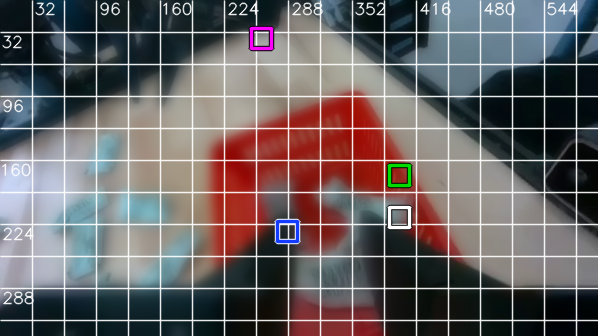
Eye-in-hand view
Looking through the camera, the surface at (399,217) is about 6.7in away.
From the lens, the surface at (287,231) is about 3.4in away.
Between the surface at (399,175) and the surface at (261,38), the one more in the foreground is the surface at (399,175).
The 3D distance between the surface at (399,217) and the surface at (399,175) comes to 1.0in.
